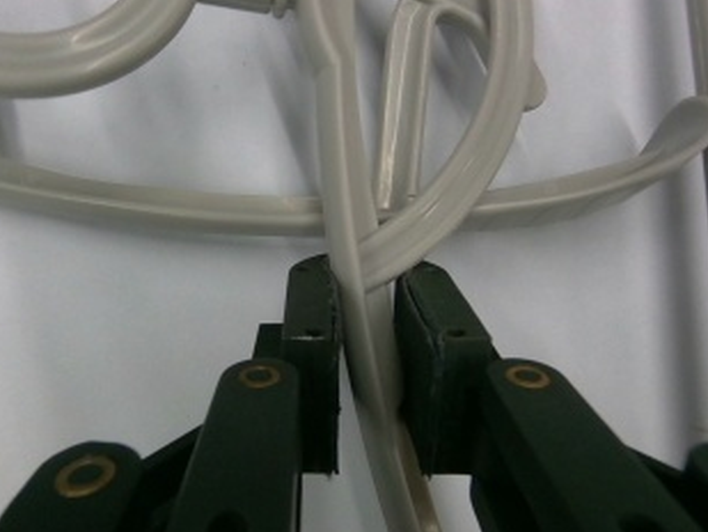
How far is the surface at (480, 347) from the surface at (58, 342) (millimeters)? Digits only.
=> 93
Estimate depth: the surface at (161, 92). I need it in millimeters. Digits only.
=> 122
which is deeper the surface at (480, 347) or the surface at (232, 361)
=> surface at (232, 361)
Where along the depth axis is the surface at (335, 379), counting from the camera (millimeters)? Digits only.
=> 73
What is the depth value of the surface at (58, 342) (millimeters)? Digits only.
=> 109
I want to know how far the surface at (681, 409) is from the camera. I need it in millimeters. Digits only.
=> 121
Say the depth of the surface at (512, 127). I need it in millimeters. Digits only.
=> 88
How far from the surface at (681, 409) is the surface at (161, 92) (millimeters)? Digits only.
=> 147
